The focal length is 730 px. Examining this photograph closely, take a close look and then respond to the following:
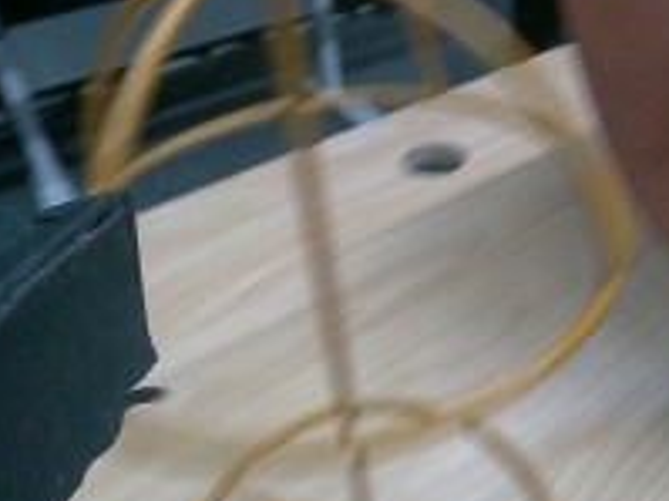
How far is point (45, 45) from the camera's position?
1.639 metres

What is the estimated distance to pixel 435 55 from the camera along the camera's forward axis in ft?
7.082

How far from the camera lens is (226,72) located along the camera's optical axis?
7.277 feet

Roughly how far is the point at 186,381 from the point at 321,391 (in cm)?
7.6

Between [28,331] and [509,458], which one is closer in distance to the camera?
[28,331]

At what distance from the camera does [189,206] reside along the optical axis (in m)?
0.555

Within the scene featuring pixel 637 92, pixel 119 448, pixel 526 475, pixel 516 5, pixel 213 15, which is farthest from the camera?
pixel 213 15

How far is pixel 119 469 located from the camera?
1.229ft

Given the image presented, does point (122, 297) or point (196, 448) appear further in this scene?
point (196, 448)

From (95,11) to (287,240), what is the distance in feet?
4.469

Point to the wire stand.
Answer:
(368, 216)

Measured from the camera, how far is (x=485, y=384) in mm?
382

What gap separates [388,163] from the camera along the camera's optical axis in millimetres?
571

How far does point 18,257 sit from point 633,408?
1.121 feet

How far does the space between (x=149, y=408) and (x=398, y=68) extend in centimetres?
184.9

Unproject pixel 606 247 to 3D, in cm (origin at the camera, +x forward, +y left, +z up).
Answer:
(45.6, -17.5, 0.2)

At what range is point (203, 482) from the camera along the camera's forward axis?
1.187 ft

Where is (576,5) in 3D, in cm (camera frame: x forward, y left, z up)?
(28.5, -9.9, 10.1)
